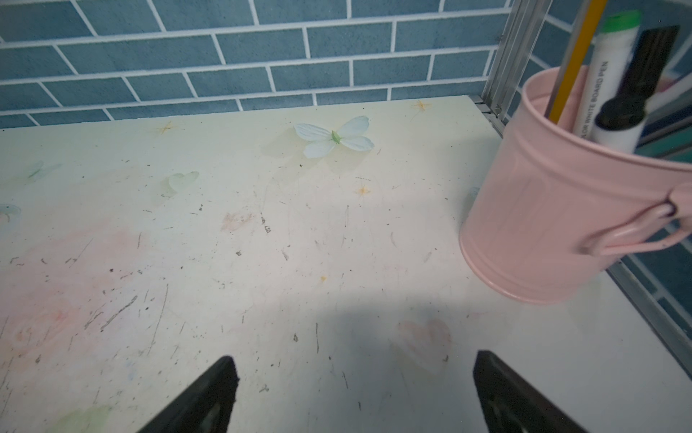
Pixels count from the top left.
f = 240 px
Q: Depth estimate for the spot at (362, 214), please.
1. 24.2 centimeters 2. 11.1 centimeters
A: 1
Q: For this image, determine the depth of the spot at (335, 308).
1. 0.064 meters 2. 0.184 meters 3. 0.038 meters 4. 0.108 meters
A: 2
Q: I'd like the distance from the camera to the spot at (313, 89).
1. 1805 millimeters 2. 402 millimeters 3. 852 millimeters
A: 2
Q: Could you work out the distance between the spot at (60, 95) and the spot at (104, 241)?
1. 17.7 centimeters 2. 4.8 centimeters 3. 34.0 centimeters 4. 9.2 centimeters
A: 3
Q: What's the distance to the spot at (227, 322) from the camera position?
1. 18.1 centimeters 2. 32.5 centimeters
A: 1
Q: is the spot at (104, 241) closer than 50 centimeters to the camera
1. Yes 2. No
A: 1
